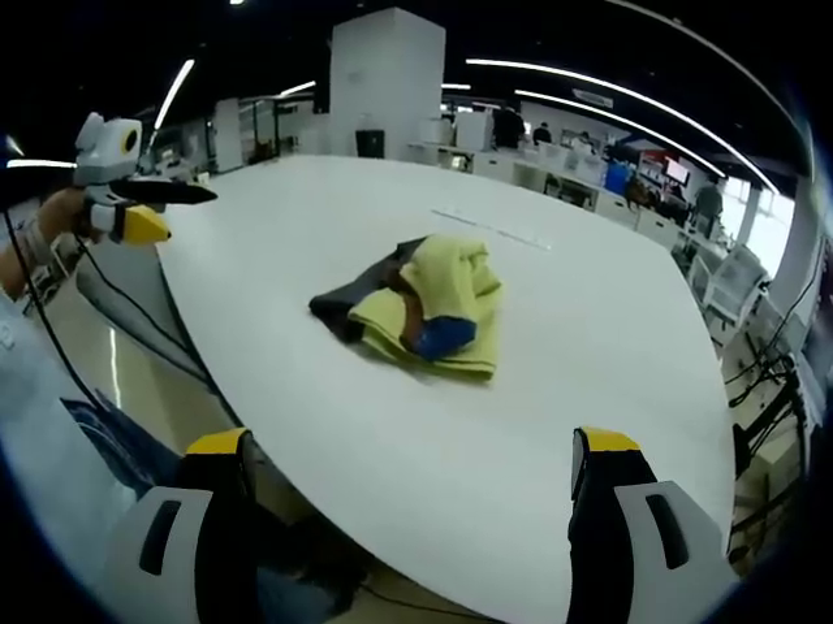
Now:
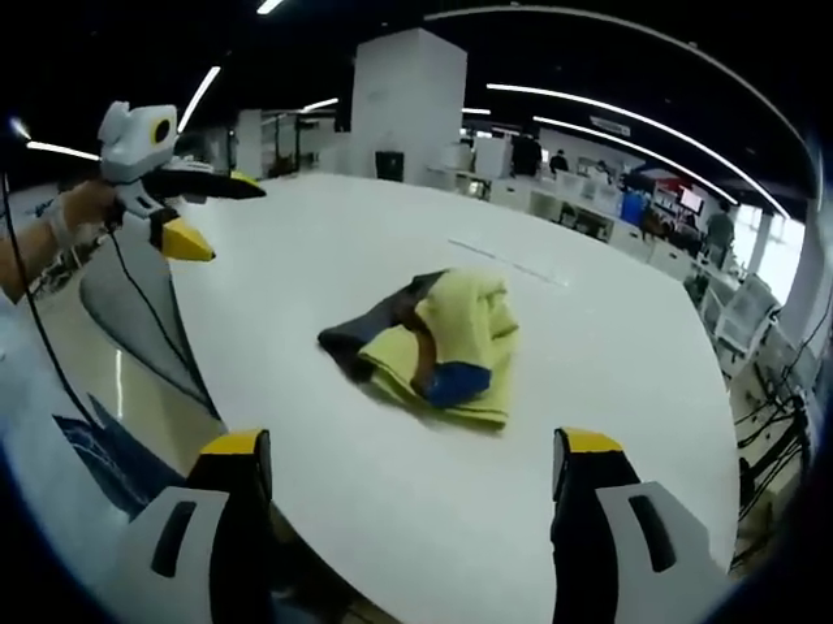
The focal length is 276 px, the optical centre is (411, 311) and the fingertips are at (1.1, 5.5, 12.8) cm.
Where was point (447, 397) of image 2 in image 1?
[435, 350]
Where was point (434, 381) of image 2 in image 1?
[421, 336]
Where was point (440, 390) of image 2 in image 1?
[428, 344]
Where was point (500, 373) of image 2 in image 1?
[485, 327]
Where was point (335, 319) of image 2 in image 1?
[324, 287]
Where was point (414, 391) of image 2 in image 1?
[403, 347]
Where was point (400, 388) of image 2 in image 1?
[389, 344]
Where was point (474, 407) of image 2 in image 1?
[462, 359]
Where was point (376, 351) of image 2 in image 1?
[365, 311]
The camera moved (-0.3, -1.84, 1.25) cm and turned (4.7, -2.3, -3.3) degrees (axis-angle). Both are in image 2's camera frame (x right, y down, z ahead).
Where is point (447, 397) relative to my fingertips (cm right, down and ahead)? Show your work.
In image 1: (435, 350)
Lens distortion: too large to triangulate
Depth by eye ~ 23.8 cm
Right of the camera ~ 3.2 cm
Down from the camera ~ 7.7 cm
From the fingertips = (right, down, depth) - fingertips = (3.2, 7.7, 23.8) - (1.1, 5.5, 12.8) = (2.1, 2.2, 11.0) cm
If I closed now, would that point be between the fingertips? no
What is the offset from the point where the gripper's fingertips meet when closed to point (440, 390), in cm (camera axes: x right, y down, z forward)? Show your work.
In image 1: (428, 344)
Lens distortion: too large to triangulate
Depth by eye ~ 24.2 cm
Right of the camera ~ 2.6 cm
Down from the camera ~ 7.2 cm
From the fingertips = (right, down, depth) - fingertips = (2.6, 7.2, 24.2) - (1.1, 5.5, 12.8) = (1.5, 1.7, 11.4) cm
If I closed now, would that point be between the fingertips? no
